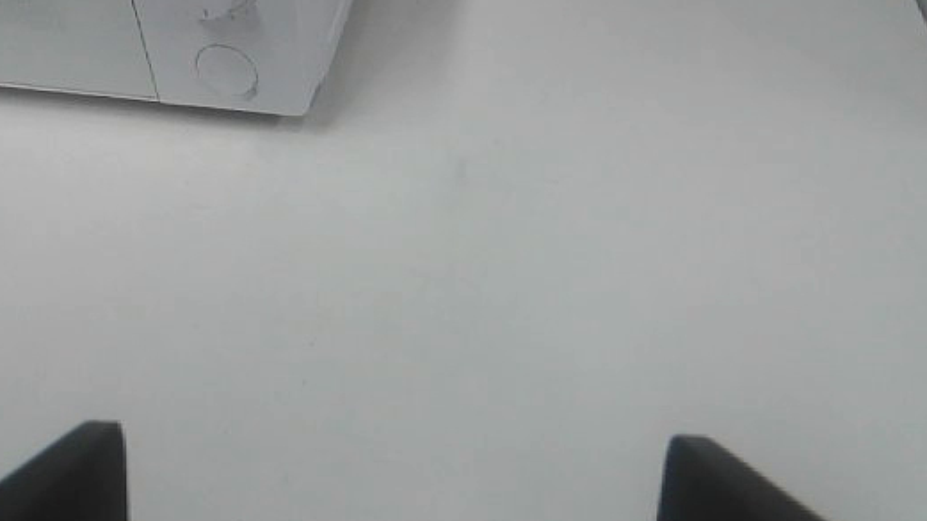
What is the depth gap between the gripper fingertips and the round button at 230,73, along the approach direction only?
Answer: 41.7cm.
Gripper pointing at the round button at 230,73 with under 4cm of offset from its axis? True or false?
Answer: False.
